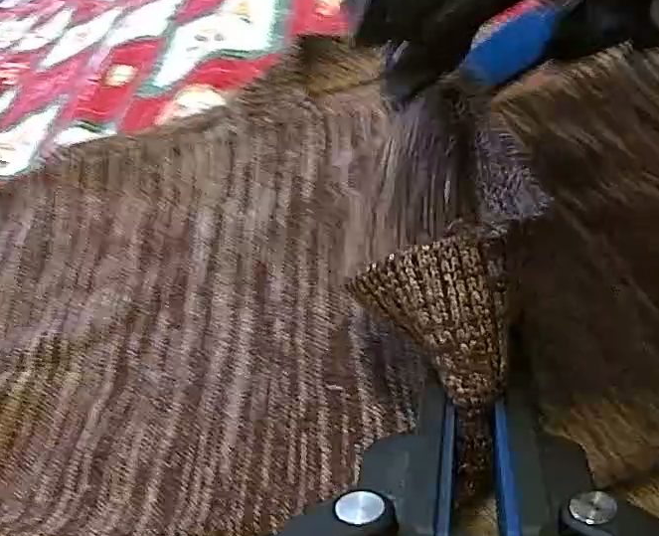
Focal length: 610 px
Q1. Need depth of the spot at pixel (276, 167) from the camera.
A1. From where the picture was taken, the spot at pixel (276, 167) is about 21.4 cm away.

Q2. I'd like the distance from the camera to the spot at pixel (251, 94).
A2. From the viewpoint of this photo, the spot at pixel (251, 94) is 24.9 cm away.

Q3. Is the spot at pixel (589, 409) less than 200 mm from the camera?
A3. yep

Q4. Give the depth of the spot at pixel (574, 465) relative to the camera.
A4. The distance between the lens and the spot at pixel (574, 465) is 8.6 cm.

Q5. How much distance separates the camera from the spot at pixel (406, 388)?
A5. The distance from the camera to the spot at pixel (406, 388) is 14.0 cm.

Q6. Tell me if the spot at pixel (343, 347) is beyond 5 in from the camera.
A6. yep

